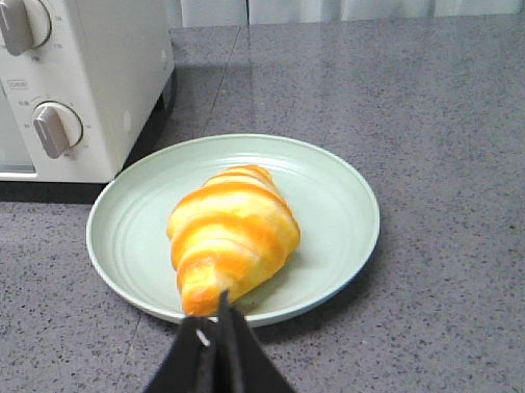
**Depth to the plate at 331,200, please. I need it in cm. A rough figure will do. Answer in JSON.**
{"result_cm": 37}

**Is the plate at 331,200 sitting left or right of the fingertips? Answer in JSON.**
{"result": "right"}

